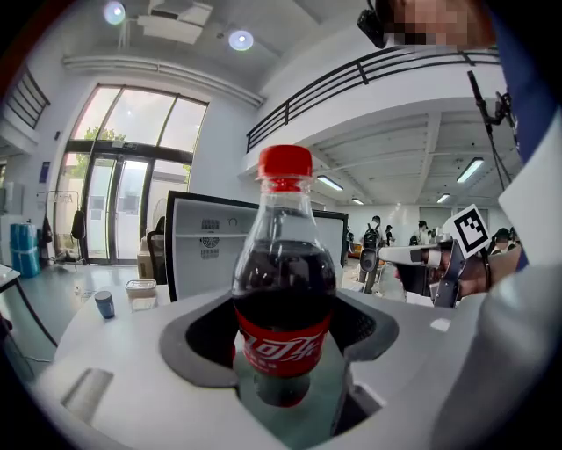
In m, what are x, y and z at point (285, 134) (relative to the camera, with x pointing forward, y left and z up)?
(1.997, -0.079, 1.543)

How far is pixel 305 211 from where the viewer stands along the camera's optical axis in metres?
0.084

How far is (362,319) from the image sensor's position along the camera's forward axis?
6.1 centimetres

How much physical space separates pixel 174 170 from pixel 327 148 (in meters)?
3.414

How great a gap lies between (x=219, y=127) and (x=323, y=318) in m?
4.056

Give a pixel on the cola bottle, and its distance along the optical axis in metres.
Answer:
(284, 289), 0.066 metres

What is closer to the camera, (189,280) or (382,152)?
(189,280)

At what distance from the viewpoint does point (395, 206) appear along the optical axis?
14.982ft

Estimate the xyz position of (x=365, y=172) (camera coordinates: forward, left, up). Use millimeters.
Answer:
(2934, -2162, 1334)

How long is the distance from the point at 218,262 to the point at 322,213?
0.591 m

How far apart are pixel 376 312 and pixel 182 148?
3947 mm

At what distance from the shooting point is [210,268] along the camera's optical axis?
612 mm

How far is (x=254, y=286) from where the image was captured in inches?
2.75

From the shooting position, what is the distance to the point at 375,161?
2.148 m

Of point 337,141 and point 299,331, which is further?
point 337,141

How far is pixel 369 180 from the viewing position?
3.301 metres

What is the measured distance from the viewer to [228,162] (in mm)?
3051

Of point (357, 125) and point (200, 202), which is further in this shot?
point (357, 125)
